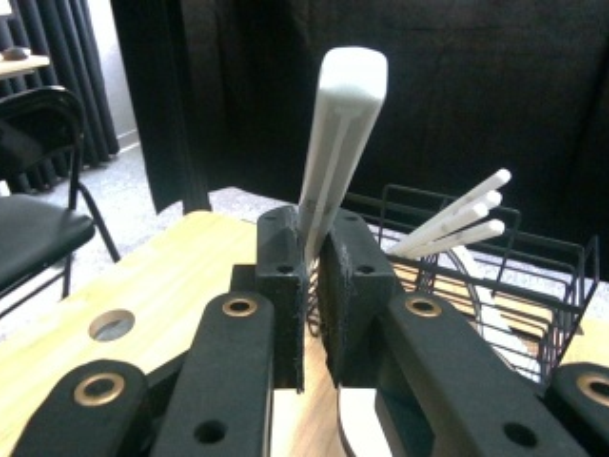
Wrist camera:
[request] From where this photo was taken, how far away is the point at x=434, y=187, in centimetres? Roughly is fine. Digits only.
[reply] 130
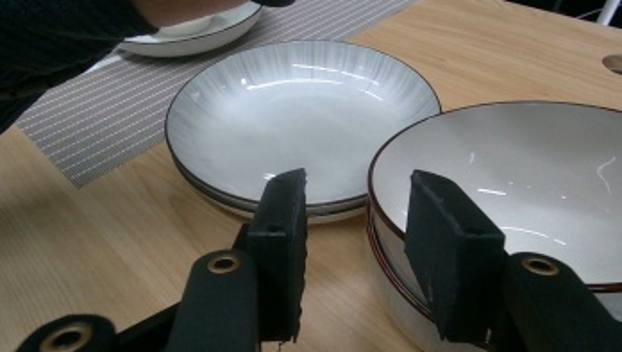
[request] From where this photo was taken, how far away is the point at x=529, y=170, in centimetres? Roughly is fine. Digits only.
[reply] 17
